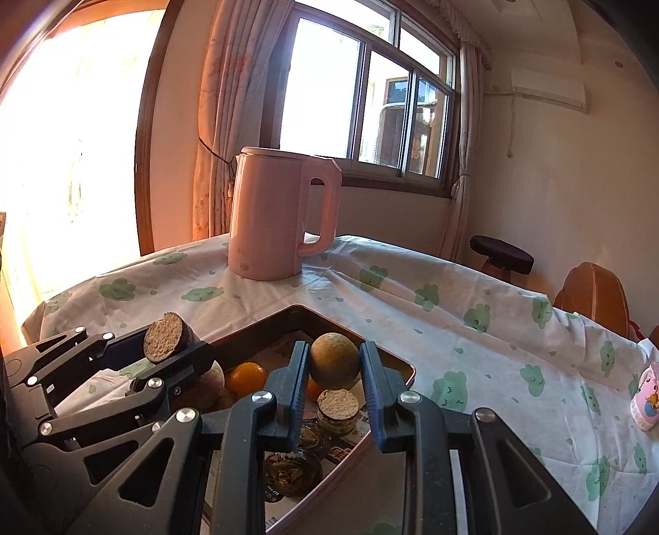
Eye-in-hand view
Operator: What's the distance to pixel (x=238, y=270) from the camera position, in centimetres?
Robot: 41.2 centimetres.
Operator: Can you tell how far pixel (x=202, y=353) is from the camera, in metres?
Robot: 0.122 metres.
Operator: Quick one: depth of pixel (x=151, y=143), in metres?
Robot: 0.677 metres.
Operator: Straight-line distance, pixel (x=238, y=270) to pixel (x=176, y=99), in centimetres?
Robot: 84.7 centimetres.
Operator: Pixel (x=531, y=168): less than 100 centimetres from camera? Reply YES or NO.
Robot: NO.
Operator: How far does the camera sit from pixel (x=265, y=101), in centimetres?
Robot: 87.7 centimetres.
